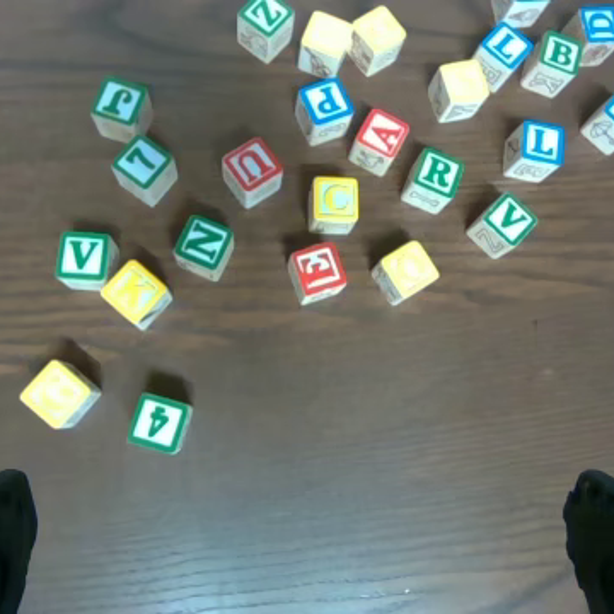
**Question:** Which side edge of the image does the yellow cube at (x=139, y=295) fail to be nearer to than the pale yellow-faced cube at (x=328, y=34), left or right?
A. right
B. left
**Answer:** A.

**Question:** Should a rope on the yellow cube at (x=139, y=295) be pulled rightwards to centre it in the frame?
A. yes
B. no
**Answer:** A.

